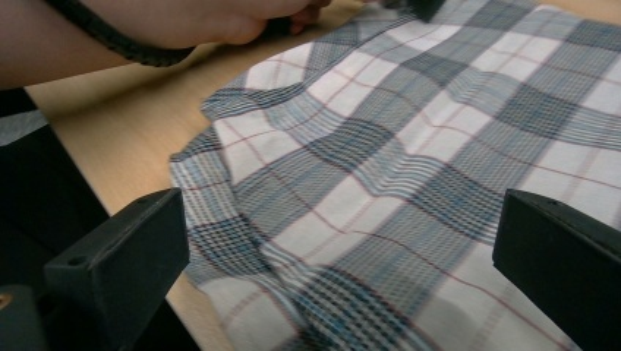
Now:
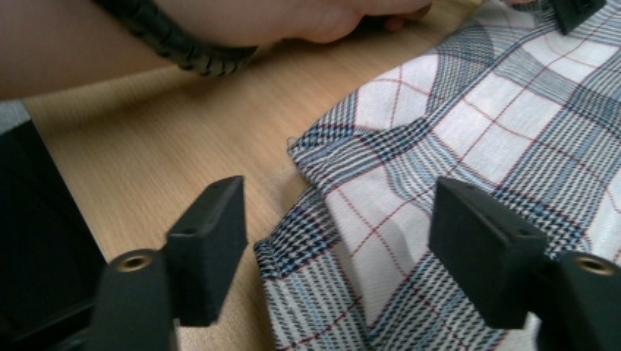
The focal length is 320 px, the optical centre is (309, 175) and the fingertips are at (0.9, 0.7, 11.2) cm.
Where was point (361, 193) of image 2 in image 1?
[241, 124]
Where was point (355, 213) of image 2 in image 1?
[234, 132]
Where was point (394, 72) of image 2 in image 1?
[278, 55]
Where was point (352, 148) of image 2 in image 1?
[240, 100]
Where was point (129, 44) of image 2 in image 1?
[90, 42]
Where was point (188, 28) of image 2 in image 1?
[126, 34]
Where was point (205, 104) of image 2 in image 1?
[157, 93]
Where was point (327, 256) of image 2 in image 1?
[212, 153]
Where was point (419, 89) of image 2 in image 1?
[297, 65]
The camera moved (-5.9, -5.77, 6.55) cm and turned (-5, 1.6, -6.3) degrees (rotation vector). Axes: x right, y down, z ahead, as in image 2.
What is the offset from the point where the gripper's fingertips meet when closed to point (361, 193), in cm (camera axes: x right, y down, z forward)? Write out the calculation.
In image 1: (241, 124)
Lens distortion: small
Without the rotation = (241, 124) rotated by (5, -1.6, 6.3) degrees = (238, 87)
Disparity in x = 238 - 361 = -123 px
Pixels from centre = 238 - 309 = -71 px
Depth = (focal length * move right - pixels from centre * move ahead) / disparity = (320 * (-5.9) - (-71) * 6.55) / (-123) = (-1888 - (-465.05)) / (-123) = -1422.95 / (-123) = 11.6 cm
Right of the camera = (x - centre x) * depth / focal length = (361 - 309) * 11.6 / 320 = 1.9 cm
Down from the camera = (y - centre y) * depth / focal length = (193 - 175) * 11.6 / 320 = 0.7 cm
Offset = (right, down, depth) - fingertips = (1.9, 0.7, 11.6) - (0.9, 0.7, 11.2) = (1.0, 0.0, 0.4) cm
Would the fingertips close on that exact spot? yes
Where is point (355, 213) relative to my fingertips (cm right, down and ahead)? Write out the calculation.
In image 1: (234, 132)
Lens distortion: small
Without the rotation = (234, 132) rotated by (5, -1.6, 6.3) degrees = (230, 94)
Disparity in x = 230 - 355 = -125 px
Pixels from centre = 230 - 309 = -79 px
Depth = (focal length * move right - pixels from centre * move ahead) / disparity = (320 * (-5.9) - (-79) * 6.55) / (-125) = (-1888 - (-517.45)) / (-125) = -1370.55 / (-125) = 11.0 cm
Right of the camera = (x - centre x) * depth / focal length = (355 - 309) * 11.0 / 320 = 1.6 cm
Down from the camera = (y - centre y) * depth / focal length = (213 - 175) * 11.0 / 320 = 1.3 cm
Offset = (right, down, depth) - fingertips = (1.6, 1.3, 11.0) - (0.9, 0.7, 11.2) = (0.7, 0.6, -0.2) cm
Would the fingertips close on that exact spot? yes
